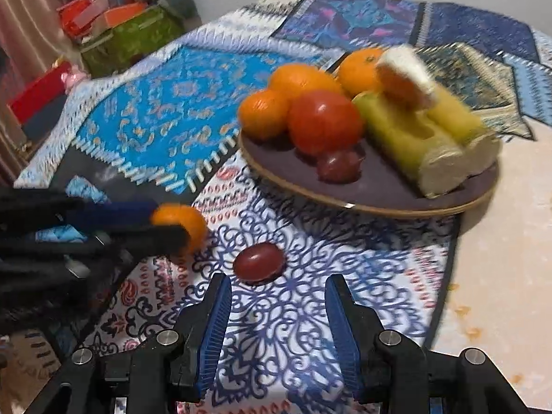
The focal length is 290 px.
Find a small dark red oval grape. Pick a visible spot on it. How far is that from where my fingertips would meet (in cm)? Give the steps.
Where the fingertips would meet: pixel (278, 293), depth ~ 12.9 cm
Small dark red oval grape: pixel (259, 262), depth ~ 15.3 cm
Forward = object depth - fingertip depth = 15.3 - 12.9 = 2.4 cm
Right of the fingertips ~ -0.9 cm
Down from the fingertips ~ -1.0 cm
Straight-line distance = sqrt(forward**2 + right**2 + down**2) = sqrt(2.4**2 + (-0.9)**2 + (-1.0)**2) = 2.8 cm
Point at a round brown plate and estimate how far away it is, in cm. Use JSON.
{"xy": [350, 205], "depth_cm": 13.3}
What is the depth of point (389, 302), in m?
0.13
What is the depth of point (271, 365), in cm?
12.6
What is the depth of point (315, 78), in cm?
20.3
